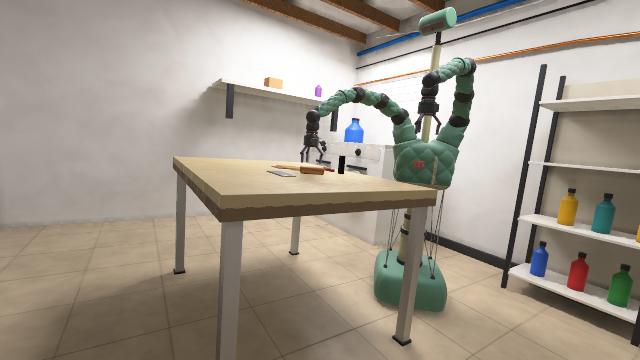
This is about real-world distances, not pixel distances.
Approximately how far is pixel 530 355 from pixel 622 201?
131.5cm

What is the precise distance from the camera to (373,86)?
3933mm

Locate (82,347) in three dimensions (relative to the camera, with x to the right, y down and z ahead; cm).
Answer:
(-103.2, 72.8, 119.9)

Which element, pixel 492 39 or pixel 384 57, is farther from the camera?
pixel 384 57

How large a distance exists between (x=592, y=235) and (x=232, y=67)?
138.54 inches

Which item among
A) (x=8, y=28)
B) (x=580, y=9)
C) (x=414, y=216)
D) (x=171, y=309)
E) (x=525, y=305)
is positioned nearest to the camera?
(x=414, y=216)

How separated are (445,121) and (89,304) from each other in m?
3.291

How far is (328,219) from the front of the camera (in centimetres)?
344.0

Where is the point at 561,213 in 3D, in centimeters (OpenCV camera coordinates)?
(168.7, 23.4, 192.8)

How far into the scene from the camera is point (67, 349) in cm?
118.2

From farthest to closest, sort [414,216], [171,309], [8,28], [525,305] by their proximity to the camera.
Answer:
[8,28], [525,305], [171,309], [414,216]

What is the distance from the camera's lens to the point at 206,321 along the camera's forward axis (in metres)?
1.437

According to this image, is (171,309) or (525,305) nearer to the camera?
(171,309)

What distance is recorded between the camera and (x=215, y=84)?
9.798 feet

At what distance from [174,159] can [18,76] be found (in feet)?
6.090

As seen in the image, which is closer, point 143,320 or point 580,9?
point 143,320

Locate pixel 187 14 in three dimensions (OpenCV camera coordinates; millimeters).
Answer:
(-1394, -1742, 2905)

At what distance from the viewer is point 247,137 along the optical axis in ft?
11.317

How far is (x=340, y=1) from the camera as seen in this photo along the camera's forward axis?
296.7cm

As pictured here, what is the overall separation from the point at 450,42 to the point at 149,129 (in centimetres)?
331.8

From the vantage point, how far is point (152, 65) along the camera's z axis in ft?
9.213

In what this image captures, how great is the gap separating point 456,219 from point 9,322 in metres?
3.320

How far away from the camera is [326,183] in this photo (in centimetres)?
118.3
